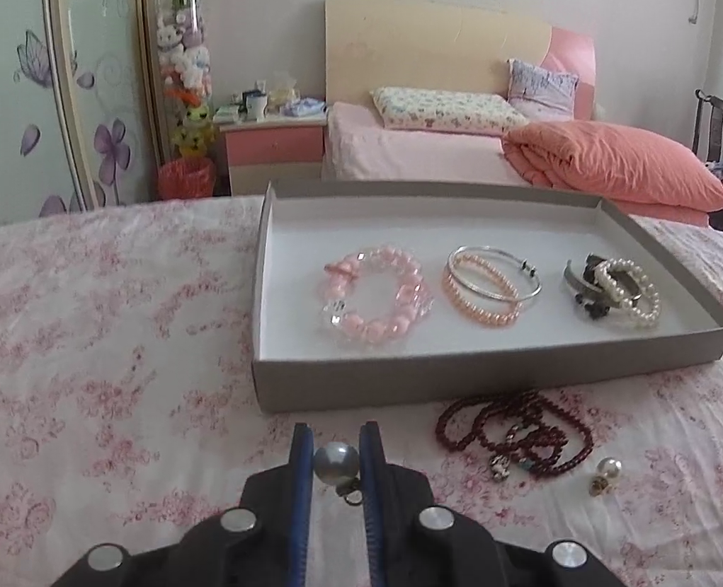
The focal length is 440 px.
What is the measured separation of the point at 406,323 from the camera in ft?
0.786

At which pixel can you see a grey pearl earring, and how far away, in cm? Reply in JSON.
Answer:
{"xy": [336, 462], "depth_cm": 11.1}

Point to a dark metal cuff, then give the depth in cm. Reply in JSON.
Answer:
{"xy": [579, 287], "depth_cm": 28.5}

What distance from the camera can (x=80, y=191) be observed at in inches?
49.68

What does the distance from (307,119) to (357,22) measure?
1.883 ft

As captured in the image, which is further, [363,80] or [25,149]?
[363,80]

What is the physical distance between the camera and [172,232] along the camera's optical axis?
0.342 metres

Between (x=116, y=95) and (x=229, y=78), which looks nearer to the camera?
(x=116, y=95)

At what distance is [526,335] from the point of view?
9.93 inches

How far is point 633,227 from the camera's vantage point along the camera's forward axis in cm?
34.3

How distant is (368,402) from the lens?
20.0 centimetres

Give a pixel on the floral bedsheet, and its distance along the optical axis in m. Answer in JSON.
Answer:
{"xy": [54, 400], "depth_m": 0.190}

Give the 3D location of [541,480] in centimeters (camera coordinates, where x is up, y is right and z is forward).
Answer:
(-8.3, 8.3, 17.2)

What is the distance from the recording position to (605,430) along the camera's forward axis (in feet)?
0.640

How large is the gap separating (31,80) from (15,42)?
0.469ft

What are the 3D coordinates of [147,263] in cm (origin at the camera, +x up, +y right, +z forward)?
(2.5, -16.2, 30.3)

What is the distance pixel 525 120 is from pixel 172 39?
5.194ft

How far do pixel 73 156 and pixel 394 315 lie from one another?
4.758 ft

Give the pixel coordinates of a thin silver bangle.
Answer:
[501,279]

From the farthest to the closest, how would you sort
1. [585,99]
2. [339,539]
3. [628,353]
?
[585,99] > [628,353] > [339,539]

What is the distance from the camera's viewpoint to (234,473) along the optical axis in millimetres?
169
